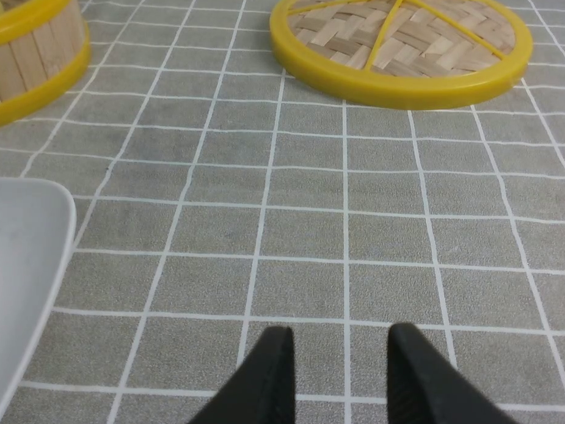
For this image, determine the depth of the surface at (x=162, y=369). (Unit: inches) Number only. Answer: 9.7
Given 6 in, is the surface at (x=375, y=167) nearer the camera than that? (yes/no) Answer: No.
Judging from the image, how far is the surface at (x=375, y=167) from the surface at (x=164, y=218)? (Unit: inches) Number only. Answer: 5.3
